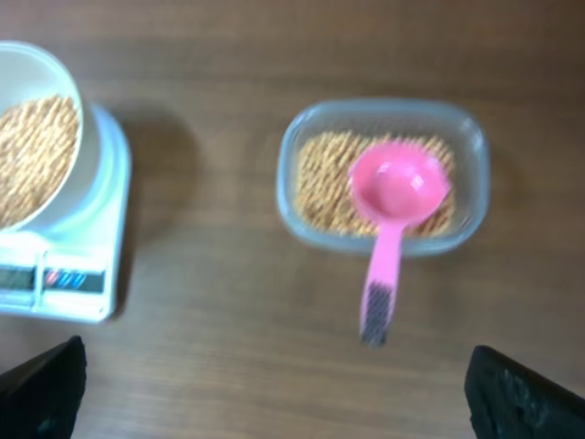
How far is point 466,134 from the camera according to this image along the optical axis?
0.32m

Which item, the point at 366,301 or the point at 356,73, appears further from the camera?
the point at 356,73

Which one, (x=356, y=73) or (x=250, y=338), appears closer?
(x=250, y=338)

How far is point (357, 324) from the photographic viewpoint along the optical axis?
1.196 ft

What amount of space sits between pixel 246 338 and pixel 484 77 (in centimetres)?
34.4

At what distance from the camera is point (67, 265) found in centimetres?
37.4

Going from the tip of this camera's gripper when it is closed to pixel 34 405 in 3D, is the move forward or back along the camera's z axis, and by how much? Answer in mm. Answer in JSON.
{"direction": "back", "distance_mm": 21}

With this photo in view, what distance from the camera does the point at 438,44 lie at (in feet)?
1.33

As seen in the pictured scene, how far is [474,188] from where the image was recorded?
1.014 feet

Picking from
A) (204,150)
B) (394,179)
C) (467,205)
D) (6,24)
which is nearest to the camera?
(467,205)

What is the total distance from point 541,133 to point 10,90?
0.51m

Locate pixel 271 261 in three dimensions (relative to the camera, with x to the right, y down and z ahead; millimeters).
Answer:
(-21, 40, 380)

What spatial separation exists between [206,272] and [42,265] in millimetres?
162

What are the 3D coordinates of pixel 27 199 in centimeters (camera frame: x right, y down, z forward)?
(-24.3, -1.8, 35.1)

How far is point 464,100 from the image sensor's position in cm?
39.2

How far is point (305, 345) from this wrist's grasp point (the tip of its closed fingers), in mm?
283

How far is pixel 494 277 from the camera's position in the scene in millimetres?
362

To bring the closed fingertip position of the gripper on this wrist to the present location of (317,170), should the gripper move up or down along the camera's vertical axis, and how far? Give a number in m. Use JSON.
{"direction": "up", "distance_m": 0.078}

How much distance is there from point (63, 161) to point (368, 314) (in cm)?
30.0

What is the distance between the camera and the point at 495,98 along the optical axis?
1.280 feet

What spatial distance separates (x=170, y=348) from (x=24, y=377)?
1.064ft

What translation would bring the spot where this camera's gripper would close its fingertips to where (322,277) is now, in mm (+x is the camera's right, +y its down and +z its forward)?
(32, 20, 279)

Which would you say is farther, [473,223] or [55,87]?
[55,87]

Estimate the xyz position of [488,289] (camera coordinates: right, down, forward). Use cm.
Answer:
(17.6, 6.3, 36.1)

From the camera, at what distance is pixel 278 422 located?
35.5 centimetres

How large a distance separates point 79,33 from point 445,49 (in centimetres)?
40.3

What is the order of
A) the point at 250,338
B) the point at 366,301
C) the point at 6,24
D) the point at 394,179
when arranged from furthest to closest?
the point at 6,24 → the point at 250,338 → the point at 394,179 → the point at 366,301
